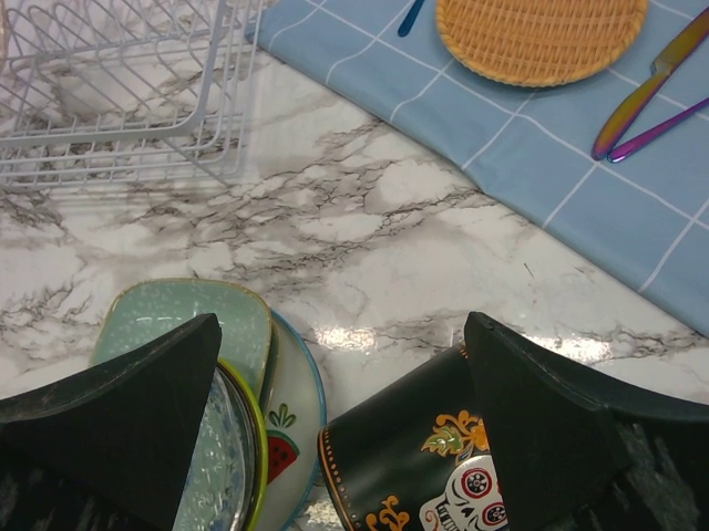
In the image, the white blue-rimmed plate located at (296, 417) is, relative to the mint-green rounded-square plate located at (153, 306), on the right.
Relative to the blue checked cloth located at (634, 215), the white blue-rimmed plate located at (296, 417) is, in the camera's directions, 26.1 cm to the left, 15.3 cm down and 1.2 cm back.
